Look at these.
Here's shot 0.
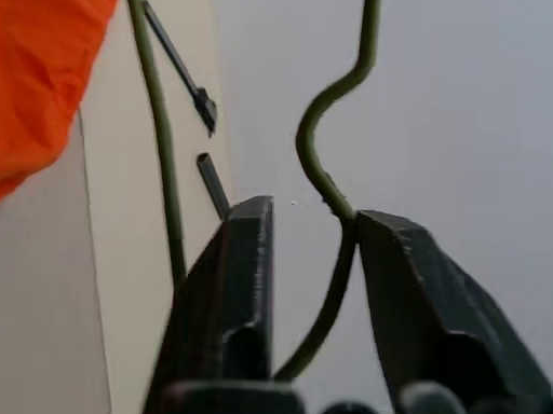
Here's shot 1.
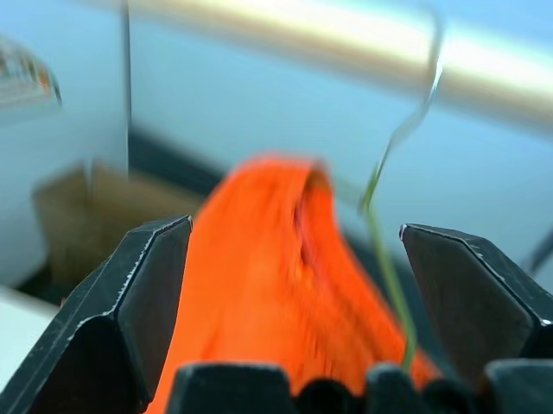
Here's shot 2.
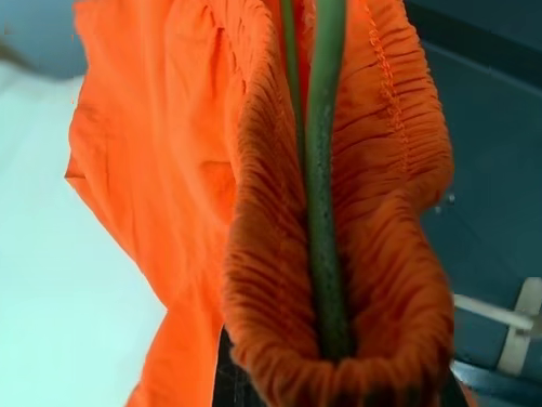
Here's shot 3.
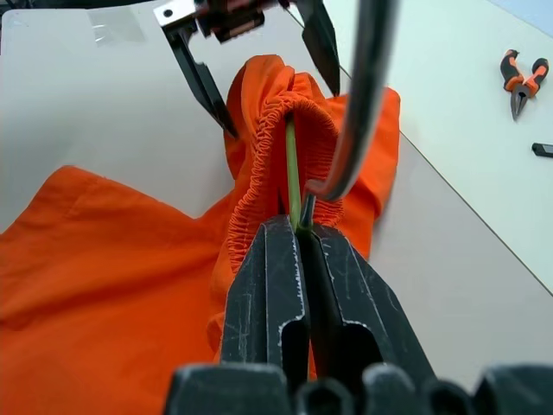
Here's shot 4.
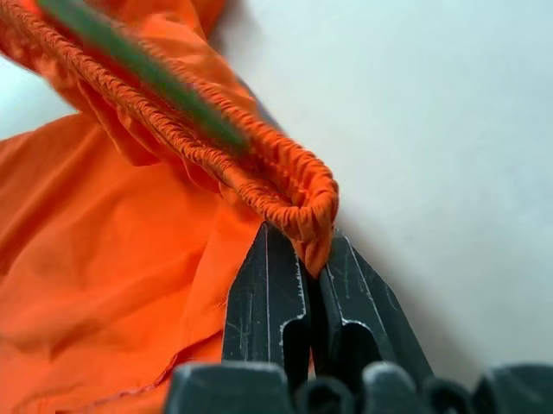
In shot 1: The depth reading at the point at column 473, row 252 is 7 centimetres.
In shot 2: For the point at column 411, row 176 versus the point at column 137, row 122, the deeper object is the point at column 137, row 122.
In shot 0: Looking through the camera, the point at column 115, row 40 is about 42 centimetres away.
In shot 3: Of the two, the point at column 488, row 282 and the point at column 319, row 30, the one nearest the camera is the point at column 319, row 30.
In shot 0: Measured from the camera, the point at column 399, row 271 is 7 centimetres away.
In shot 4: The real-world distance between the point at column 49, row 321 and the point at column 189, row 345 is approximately 9 centimetres.
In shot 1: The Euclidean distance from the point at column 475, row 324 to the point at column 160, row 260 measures 7 centimetres.
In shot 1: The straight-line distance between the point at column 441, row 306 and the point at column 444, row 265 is 1 centimetre.
